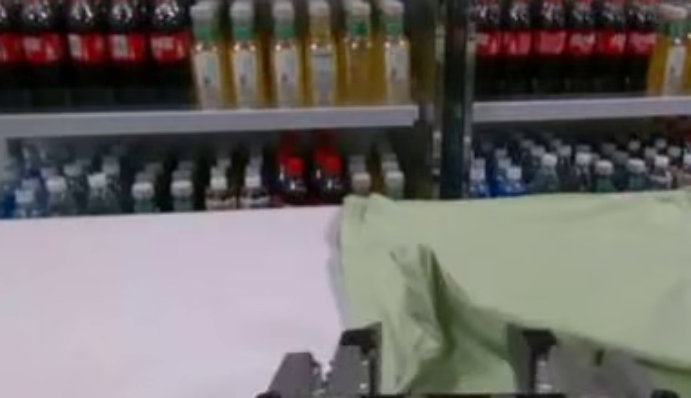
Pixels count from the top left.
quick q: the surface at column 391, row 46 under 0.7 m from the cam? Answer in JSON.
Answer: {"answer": false}
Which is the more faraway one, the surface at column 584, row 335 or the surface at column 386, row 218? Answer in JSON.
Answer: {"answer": "surface at column 386, row 218"}
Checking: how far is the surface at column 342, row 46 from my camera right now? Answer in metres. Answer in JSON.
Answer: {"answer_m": 1.189}
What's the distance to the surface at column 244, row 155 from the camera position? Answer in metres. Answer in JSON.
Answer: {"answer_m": 1.412}
